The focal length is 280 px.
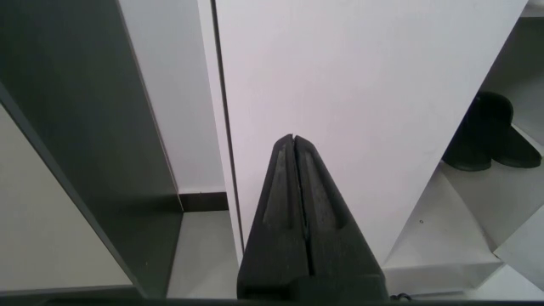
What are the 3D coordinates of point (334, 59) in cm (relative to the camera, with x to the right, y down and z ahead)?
(5.9, -9.0, 25.6)

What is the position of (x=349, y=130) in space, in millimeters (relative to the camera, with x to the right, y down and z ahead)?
(89, -30, 311)

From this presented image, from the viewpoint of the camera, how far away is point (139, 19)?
0.500 m

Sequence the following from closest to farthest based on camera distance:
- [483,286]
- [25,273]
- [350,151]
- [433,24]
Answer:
1. [433,24]
2. [350,151]
3. [25,273]
4. [483,286]

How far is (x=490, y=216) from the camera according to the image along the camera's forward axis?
1.841ft

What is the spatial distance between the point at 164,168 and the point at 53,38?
0.391m

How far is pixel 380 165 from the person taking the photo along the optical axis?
35.1cm

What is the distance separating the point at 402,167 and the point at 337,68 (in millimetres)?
170

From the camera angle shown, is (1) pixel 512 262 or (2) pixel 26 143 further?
(1) pixel 512 262

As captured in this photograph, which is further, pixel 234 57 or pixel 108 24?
pixel 108 24

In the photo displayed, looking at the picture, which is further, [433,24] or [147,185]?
[147,185]

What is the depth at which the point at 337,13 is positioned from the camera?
23.0 cm

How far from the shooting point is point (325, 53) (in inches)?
9.91

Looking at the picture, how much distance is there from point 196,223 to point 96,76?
47.7 cm

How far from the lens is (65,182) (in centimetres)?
34.4

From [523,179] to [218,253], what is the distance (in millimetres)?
657

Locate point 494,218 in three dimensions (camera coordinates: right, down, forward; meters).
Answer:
(0.447, 0.121, 0.551)

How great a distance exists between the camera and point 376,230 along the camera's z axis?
17.70 inches

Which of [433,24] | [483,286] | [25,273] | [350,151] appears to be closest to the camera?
[433,24]

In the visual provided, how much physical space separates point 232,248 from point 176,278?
0.149 meters

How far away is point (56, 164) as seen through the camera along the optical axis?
327 mm

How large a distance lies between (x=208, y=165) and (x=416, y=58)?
1.855 feet

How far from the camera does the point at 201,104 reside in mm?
613
